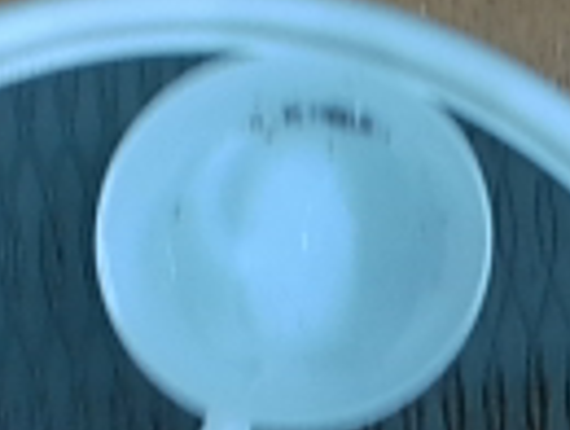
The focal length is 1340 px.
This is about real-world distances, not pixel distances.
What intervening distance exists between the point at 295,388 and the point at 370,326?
1.29 inches

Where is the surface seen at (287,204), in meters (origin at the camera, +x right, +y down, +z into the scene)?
(0.000, -0.003, 0.314)

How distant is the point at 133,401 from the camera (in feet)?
1.070

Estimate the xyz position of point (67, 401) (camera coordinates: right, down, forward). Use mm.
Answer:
(-51, 44, 327)

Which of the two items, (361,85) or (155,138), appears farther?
(361,85)

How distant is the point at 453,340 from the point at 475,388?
0.247 ft

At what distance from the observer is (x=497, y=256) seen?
326mm

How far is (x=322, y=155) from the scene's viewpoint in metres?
0.314

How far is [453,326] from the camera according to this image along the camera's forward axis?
259mm

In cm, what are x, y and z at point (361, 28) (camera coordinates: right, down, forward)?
(1.8, -4.4, 31.8)

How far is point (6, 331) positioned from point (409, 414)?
0.099 metres

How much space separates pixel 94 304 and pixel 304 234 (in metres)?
0.056

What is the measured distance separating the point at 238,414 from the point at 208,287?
0.064 metres

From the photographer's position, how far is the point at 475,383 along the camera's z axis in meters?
0.323

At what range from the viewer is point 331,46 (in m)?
0.321

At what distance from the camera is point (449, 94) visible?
320mm

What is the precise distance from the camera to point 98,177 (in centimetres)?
33.0

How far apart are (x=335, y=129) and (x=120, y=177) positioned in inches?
2.96

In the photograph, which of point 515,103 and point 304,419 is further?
point 515,103

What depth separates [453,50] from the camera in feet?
1.038
